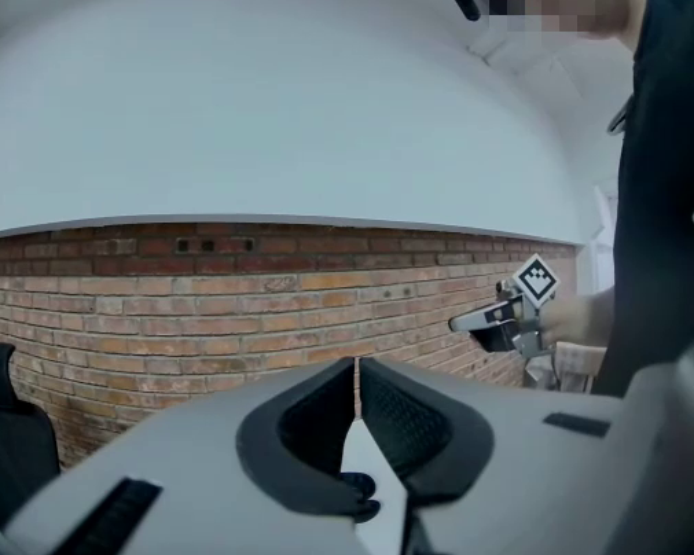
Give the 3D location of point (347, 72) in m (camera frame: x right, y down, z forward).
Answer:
(-0.002, -0.701, 0.515)

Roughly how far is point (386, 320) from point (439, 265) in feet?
1.069

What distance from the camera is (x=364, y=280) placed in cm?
69.9

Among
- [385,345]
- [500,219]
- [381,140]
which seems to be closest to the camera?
[381,140]

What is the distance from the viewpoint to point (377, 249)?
716mm

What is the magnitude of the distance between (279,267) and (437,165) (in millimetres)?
647

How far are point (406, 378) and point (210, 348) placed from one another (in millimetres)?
632

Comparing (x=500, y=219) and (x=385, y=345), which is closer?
(x=385, y=345)

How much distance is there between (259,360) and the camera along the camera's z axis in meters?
0.579

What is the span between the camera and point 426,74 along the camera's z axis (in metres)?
0.654

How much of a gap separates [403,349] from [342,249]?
1.433 feet

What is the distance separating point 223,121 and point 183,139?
111mm

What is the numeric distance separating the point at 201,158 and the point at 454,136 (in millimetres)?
905

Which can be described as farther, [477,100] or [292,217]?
[477,100]

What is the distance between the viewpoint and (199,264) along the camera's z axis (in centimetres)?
52.0

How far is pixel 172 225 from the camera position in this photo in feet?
1.595

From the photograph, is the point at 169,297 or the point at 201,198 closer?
the point at 201,198

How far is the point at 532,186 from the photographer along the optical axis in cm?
96.1

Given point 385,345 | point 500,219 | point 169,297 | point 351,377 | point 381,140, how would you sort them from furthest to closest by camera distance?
point 500,219 → point 385,345 → point 381,140 → point 169,297 → point 351,377

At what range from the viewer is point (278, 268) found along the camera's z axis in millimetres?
601

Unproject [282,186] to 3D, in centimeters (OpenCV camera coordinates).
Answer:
(-15.9, -22.1, 46.3)

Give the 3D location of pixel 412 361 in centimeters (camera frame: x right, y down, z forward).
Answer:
(25.5, 33.3, 76.9)

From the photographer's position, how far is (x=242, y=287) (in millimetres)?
565
